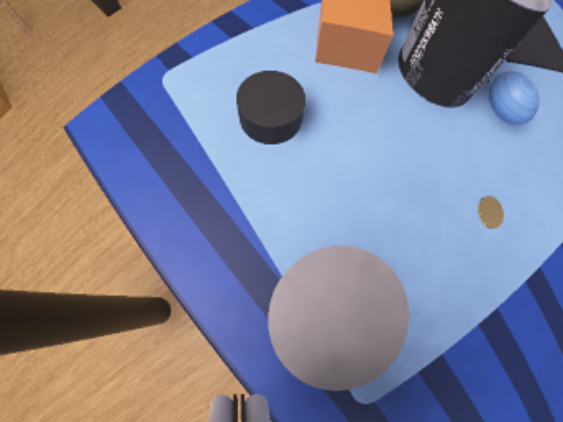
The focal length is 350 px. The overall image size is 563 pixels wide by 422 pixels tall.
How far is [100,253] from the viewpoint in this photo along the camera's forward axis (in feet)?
3.55

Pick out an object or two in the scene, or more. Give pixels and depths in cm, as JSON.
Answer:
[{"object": "coin", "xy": [491, 212], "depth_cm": 22.5}, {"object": "ball", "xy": [514, 97], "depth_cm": 21.3}, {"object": "coaster", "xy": [338, 317], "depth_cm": 20.2}, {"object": "block", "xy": [353, 28], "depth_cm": 20.8}, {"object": "cylinder", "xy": [271, 107], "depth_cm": 21.1}, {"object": "can", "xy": [471, 18], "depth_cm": 15.8}]

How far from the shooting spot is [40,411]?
92.1 cm

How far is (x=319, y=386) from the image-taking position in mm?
191

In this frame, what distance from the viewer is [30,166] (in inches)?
45.58

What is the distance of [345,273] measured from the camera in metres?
0.21

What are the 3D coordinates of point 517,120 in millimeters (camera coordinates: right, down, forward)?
(182, -74, 224)

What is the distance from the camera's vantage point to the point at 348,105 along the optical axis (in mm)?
242

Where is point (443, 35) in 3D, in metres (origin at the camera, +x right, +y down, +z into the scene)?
(0.101, -0.109, 0.183)

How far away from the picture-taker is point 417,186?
0.23m

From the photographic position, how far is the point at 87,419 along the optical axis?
93.2 cm

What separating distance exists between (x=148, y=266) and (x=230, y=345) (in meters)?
0.97
